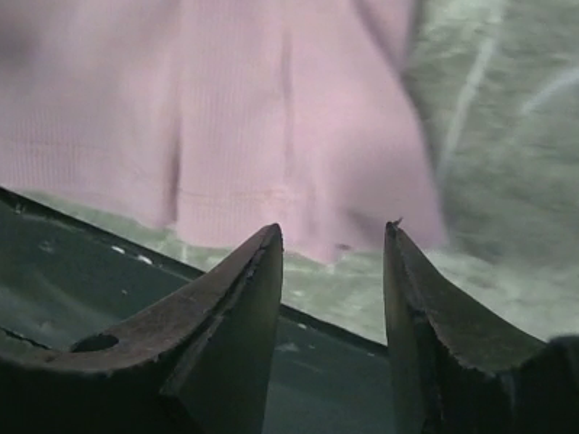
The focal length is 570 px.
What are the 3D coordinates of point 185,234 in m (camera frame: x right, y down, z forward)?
(-0.036, 0.006, 0.204)

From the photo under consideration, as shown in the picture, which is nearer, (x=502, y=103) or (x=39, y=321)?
(x=502, y=103)

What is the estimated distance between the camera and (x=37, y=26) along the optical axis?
0.194m

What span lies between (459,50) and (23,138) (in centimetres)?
15.9

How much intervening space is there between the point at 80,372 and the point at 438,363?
1.55 inches

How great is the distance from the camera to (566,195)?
17.2cm

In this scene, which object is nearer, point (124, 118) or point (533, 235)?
point (533, 235)

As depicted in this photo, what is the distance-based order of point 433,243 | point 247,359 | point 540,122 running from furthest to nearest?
1. point 433,243
2. point 540,122
3. point 247,359

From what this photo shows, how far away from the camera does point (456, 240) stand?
191 mm

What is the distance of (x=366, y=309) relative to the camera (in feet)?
0.705

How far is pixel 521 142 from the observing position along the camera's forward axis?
0.552ft

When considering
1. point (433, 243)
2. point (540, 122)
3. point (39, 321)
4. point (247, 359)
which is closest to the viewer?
point (247, 359)

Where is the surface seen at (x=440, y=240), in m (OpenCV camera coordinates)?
(0.051, 0.008, 0.189)

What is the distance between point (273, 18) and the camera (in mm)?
170

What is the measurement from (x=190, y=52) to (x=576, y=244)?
139mm

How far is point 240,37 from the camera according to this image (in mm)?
174

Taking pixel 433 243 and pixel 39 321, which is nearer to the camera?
pixel 433 243

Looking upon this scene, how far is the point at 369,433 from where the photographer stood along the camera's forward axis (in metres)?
0.242

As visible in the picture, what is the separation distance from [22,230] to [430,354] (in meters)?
0.206

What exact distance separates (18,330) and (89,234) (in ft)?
0.211

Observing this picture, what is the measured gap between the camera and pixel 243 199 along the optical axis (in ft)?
0.632

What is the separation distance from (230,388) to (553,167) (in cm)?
12.4

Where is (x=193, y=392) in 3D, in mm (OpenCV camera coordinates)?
(-12, 22, 77)
